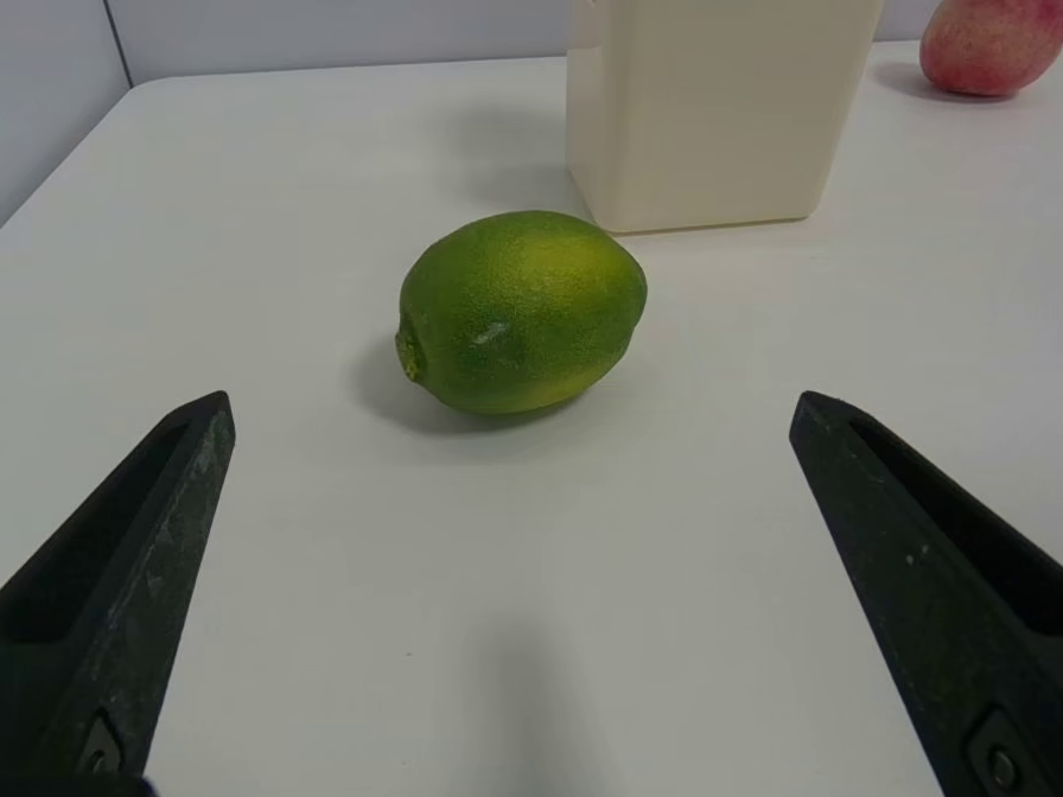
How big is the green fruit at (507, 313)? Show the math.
Real span ≈ 8.4 cm
Edges: (399, 313), (642, 313)
Span in pixels = 642 − 399 = 243 px
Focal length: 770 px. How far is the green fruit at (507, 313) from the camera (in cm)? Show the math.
Depth = focal length × real span ÷ span in pixels = 770 × 8.4 ÷ 243 = 26.6 cm
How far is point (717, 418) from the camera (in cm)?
27.8
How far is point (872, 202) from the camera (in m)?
0.382
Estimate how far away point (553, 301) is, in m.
0.248
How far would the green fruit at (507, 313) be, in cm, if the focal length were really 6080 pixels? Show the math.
Depth = focal length × real span ÷ span in pixels = 6080 × 8.4 ÷ 243 = 210.2 cm
